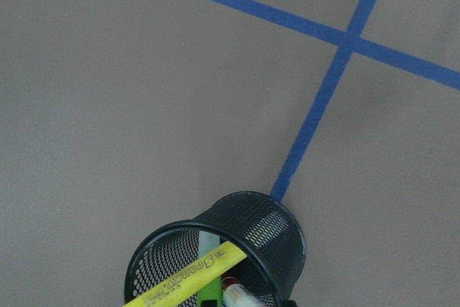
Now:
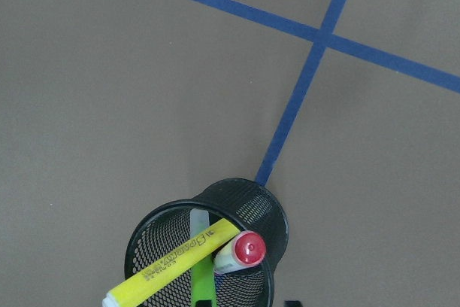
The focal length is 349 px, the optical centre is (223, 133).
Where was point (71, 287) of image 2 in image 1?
[76, 296]
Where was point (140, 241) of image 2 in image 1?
[141, 261]
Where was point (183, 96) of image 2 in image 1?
[195, 101]
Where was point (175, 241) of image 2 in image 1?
[181, 261]
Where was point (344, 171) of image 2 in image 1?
[369, 188]
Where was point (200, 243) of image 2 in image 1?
[207, 265]
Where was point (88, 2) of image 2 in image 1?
[98, 0]
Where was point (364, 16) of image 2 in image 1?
[397, 19]
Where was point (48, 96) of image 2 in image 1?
[56, 97]
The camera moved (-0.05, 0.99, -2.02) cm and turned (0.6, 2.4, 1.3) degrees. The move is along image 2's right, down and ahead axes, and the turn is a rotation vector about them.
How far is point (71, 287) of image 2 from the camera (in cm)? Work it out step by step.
Same point in image 1: (76, 296)
Lens distortion: small
Corrected for the turn = (76, 296) rotated by (-0.6, -2.4, -1.3) degrees = (62, 307)
Shift in y = 307 − 287 = 20 px
Pixels from centre = 307 − 133 = 174 px
Depth = (focal length × move down − pixels from centre × move ahead) / shift = (349 × 0.99 − 174 × (-2.02)) / 20 = (345.51 − (-351.48)) / 20 = 696.99 / 20 = 34.8 cm
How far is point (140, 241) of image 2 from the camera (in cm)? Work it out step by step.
Same point in image 1: (141, 261)
Lens distortion: small
Corrected for the turn = (141, 261) rotated by (-0.6, -2.4, -1.3) degrees = (128, 269)
Shift in y = 269 − 241 = 28 px
Pixels from centre = 269 − 133 = 136 px
Depth = (focal length × move down − pixels from centre × move ahead) / shift = (349 × 0.99 − 136 × (-2.02)) / 28 = (345.51 − (-274.72)) / 28 = 620.23 / 28 = 22.2 cm
